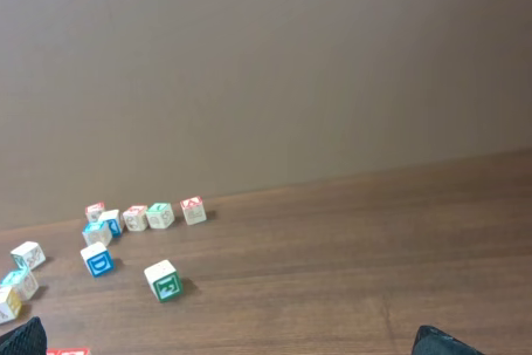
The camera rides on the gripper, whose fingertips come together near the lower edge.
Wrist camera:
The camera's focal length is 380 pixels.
Quick one: depth of the arch-letter cube at (160, 274), in mm? Number only.
416
If you want to line up with the pale cube at (0, 305), is it a left or a right move?
left
Give the horizontal offset in the image from the fingertips to the arch-letter cube at (160, 274). Measure in mm. Number only. Positive means right.
-77
